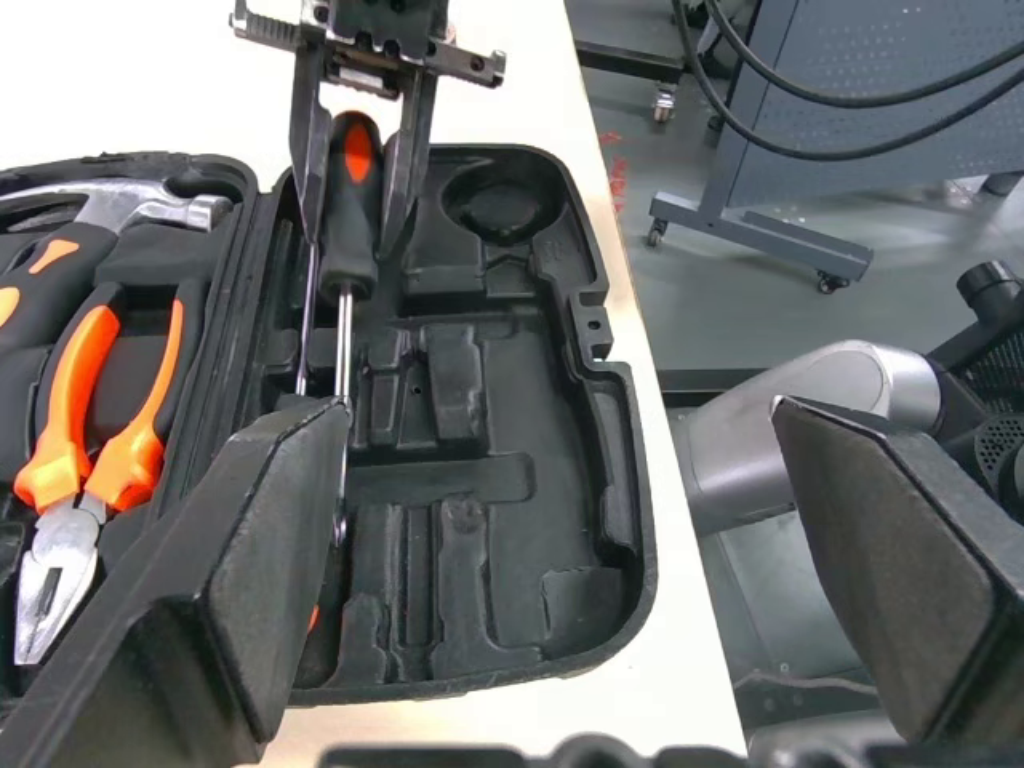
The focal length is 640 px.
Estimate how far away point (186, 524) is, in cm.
6.5
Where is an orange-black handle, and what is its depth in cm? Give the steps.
Position in the image: (354, 184)
Edges: (324, 206), (380, 210)
Span in the image = √((380 − 324)² + (210 − 206)²) = 56 px
Physical span ≈ 2.2 cm
Distance = focal length × physical span / span in the image = 640 × 2.2 / 56 = 25.1 cm
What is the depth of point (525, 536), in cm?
21.6
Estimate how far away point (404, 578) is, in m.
0.202
